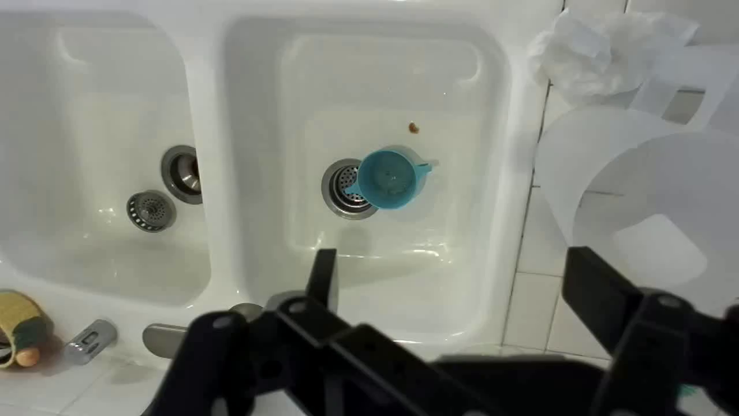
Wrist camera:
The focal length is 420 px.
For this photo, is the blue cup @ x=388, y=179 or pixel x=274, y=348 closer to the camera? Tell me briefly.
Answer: pixel x=274, y=348
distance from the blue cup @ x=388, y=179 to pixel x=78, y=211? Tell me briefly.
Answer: Estimated: 0.607m.
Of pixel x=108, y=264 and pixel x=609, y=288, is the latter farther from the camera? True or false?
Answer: False.
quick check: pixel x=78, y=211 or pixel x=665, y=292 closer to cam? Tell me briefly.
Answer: Pixel x=665, y=292.
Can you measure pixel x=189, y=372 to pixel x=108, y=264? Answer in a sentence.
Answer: They're about 0.792m apart.
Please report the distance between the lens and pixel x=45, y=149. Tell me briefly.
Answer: 0.753m.
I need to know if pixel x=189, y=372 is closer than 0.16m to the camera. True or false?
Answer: True.
